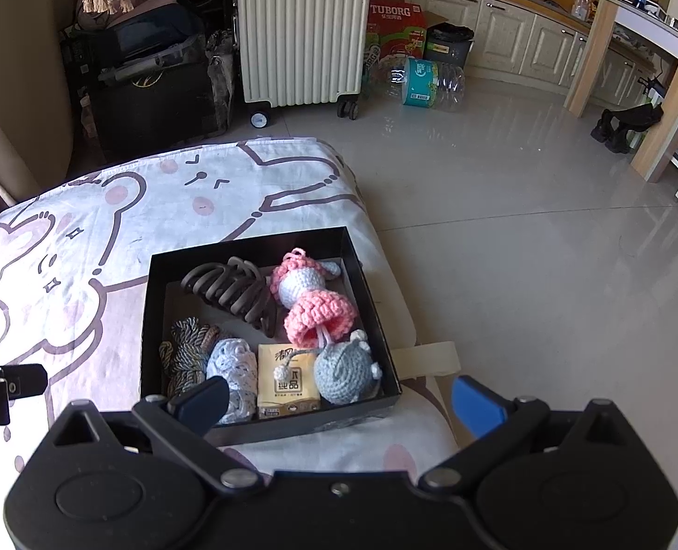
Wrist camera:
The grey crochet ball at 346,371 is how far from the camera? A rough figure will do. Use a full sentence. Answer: The camera sees the grey crochet ball at 346,371 at a depth of 10 in.
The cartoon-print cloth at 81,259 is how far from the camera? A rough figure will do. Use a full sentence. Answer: The camera sees the cartoon-print cloth at 81,259 at a depth of 15 in.
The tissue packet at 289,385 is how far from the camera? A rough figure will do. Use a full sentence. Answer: The camera sees the tissue packet at 289,385 at a depth of 11 in.
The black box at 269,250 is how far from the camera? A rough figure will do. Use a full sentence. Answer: The camera sees the black box at 269,250 at a depth of 13 in.
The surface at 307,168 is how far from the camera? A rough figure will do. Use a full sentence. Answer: The camera sees the surface at 307,168 at a depth of 20 in.
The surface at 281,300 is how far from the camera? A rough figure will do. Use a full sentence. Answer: The camera sees the surface at 281,300 at a depth of 13 in.
